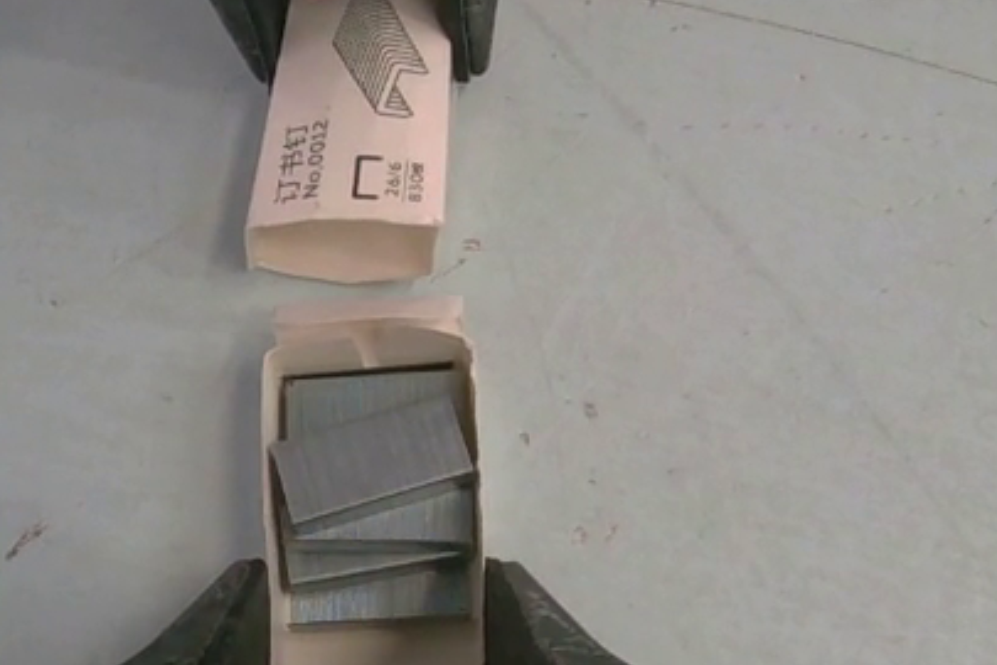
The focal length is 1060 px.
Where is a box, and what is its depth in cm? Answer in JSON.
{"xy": [348, 193], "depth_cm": 15.1}
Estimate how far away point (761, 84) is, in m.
0.176
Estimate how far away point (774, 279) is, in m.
0.165
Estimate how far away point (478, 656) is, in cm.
14.9
